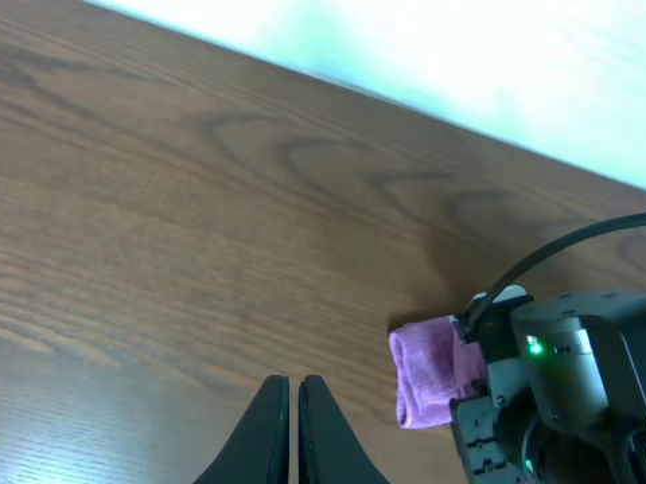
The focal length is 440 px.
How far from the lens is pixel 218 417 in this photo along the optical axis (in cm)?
39.4

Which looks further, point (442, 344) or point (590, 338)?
point (442, 344)

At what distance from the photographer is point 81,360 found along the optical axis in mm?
371

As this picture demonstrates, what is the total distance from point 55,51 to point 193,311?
0.992 ft

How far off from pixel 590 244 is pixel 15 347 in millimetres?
640

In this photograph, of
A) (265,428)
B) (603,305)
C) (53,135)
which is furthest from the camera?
(53,135)

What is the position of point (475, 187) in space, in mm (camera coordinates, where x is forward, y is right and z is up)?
(537, 181, 65)

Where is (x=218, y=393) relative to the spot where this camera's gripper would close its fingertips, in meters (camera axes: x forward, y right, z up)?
(0.304, -0.089, -0.107)

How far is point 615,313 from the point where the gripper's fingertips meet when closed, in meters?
0.177

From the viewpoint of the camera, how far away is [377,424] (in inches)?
17.15

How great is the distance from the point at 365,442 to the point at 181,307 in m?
0.222

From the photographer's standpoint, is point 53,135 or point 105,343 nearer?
point 105,343

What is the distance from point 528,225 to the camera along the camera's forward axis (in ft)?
1.791

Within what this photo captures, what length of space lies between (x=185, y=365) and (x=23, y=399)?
136 millimetres

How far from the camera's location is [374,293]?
1.531 ft

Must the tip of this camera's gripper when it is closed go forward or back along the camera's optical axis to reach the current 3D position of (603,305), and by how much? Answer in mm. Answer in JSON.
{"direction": "forward", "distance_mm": 123}

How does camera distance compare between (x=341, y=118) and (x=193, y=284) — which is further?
(x=341, y=118)

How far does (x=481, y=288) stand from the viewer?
1.659 ft

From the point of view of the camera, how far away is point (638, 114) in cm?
49.9

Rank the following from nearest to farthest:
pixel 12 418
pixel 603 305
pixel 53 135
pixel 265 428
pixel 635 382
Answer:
pixel 265 428, pixel 635 382, pixel 603 305, pixel 12 418, pixel 53 135

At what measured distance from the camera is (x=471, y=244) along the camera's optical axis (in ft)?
1.693

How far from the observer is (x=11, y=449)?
1.119 feet

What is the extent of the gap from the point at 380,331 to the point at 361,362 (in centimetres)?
3.8

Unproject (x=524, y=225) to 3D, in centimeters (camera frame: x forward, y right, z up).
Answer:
(54.4, 24.1, 2.0)

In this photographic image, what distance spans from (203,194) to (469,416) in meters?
0.307

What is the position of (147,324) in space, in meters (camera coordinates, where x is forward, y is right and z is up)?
(0.394, -0.163, -0.077)

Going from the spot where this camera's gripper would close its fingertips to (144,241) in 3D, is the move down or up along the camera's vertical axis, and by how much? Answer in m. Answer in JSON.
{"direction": "up", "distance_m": 0.035}
